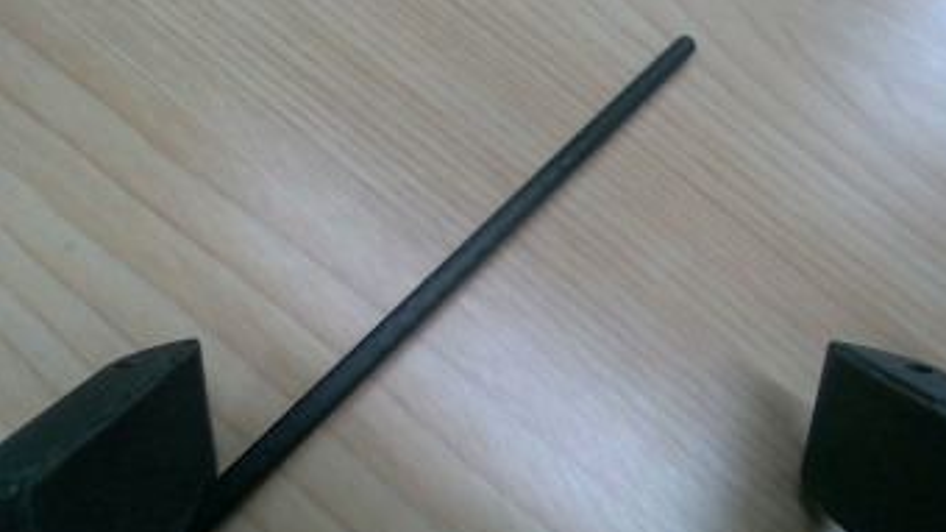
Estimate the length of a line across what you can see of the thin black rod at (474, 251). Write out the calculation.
True size ≈ 13.0 cm
Edges: (192, 526), (691, 42)
Size in the image = √((691 - 192)² + (526 - 42)²) = 695 px
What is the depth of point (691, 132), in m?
0.118
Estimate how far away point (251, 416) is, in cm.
9.8
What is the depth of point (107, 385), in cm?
6.9
